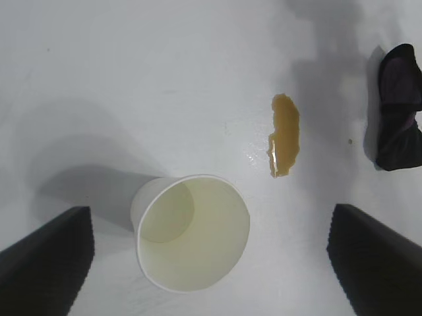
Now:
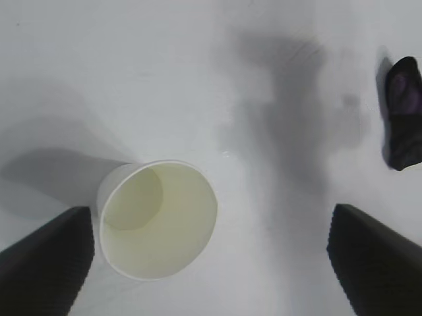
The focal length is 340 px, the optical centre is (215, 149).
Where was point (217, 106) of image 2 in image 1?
[244, 118]
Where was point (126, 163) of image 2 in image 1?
[158, 177]
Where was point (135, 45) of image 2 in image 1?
[163, 63]
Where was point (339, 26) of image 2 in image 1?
[364, 32]
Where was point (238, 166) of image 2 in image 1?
[267, 177]
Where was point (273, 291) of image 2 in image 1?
[308, 303]
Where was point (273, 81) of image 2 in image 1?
[299, 91]
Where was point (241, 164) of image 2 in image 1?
[269, 175]
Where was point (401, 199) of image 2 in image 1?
out of view
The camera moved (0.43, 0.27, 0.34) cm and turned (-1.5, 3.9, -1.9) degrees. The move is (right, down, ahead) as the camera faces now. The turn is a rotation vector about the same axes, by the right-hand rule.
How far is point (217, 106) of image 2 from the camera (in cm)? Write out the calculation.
In image 1: (244, 118)
Lens distortion: small
With the camera's turn undone = (244, 118) rotated by (1.5, -3.9, 1.9) degrees = (222, 110)
Shift in x = 222 - 217 = 5 px, too small to triangulate
Depth: about 28.9 cm
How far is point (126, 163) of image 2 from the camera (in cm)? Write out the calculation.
In image 1: (158, 177)
Lens distortion: small
With the camera's turn undone = (158, 177) rotated by (1.5, -3.9, 1.9) degrees = (133, 166)
Shift in x = 133 - 126 = 7 px, too small to triangulate
Depth: about 25.5 cm
